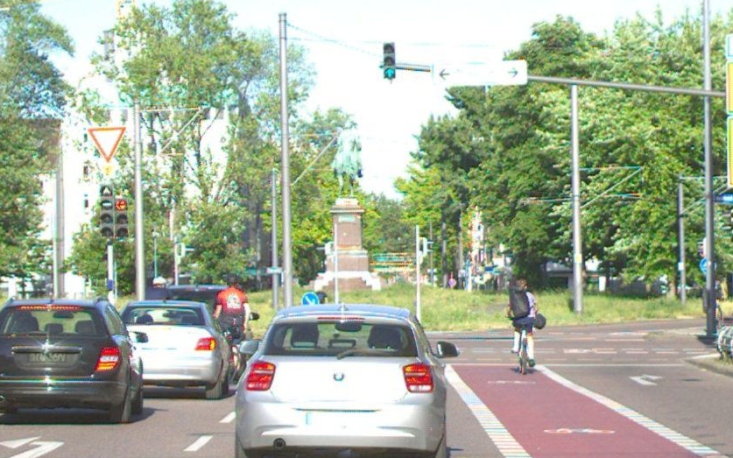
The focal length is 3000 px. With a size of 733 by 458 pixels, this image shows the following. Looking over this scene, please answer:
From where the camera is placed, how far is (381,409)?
23764 mm

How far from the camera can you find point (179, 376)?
41.7 m

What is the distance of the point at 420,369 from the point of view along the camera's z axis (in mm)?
23919

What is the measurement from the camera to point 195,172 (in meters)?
60.3

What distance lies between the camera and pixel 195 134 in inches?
2375

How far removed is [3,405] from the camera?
1445 inches

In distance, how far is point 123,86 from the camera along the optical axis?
6013 centimetres
